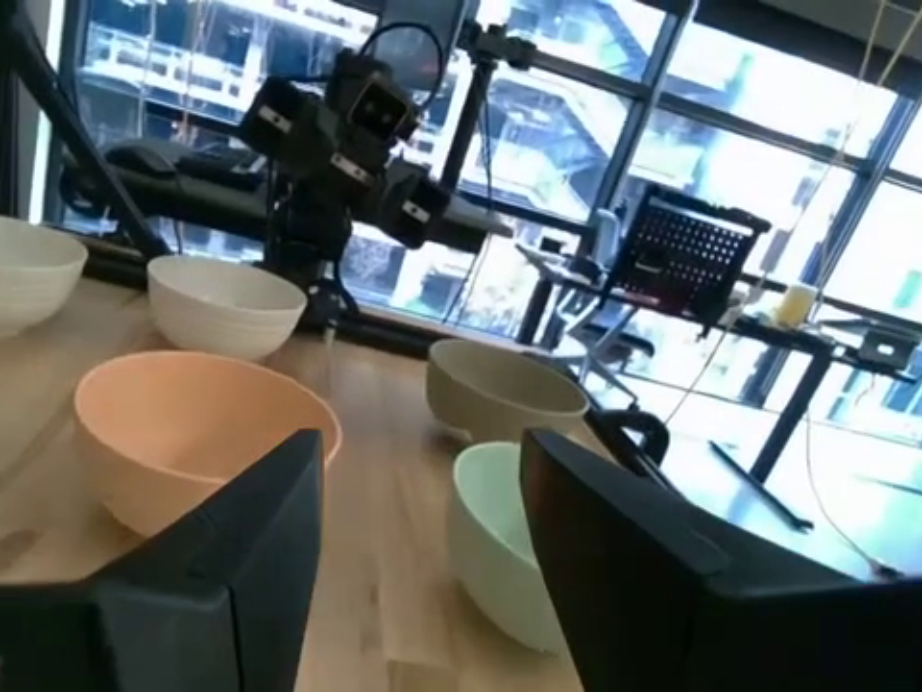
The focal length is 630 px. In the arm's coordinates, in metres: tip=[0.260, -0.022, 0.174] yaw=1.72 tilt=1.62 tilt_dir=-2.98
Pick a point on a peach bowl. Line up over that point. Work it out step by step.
Peach bowl: at (202, 433)
Where the gripper would land: below the image
Offset right in the image ≈ -0.079 m
Offset up in the image ≈ 0.279 m
Image right, in the arm's axes = (cos(yaw), sin(yaw)) = (cos(1.72), sin(1.72)) = (-0.149, 0.989)
Image up, in the arm's axes = (-sin(yaw), cos(yaw)) = (-0.989, -0.149)
Move = offset right × image right + offset up × image up = -0.079 × (-0.149, 0.989) + 0.279 × (-0.989, -0.149) = (-0.264, -0.120) m
New position = tip + move = (0.260, -0.022) + (-0.264, -0.120) = (-0.004, -0.142) m
Distance to move = √((-0.264)² + (-0.120)²) = 0.290 m
Lined up to begin with (within 0.02 m)? 0.290 ≥ 0.02, so no
